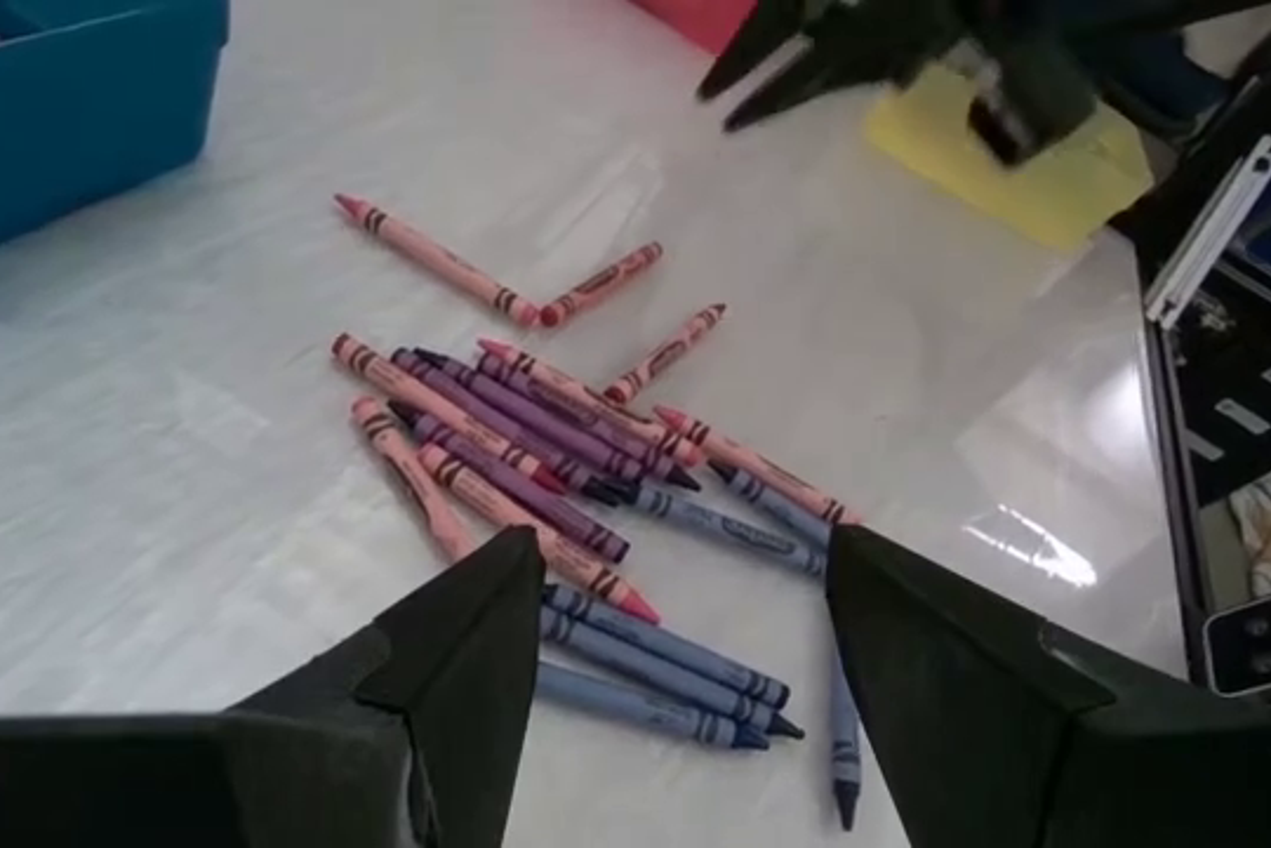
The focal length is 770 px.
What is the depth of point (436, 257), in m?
0.301
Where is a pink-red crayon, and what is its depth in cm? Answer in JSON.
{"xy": [620, 392], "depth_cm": 29.2}
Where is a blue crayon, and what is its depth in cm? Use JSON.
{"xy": [568, 601], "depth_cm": 22.4}
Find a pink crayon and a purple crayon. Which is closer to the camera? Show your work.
Pink crayon: at (401, 236), depth: about 30.1 cm
Purple crayon: at (577, 528), depth: about 24.3 cm
Compare the depths: 24.3 < 30.1
Closer to the camera: purple crayon
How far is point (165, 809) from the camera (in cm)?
3.7
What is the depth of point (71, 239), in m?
0.246
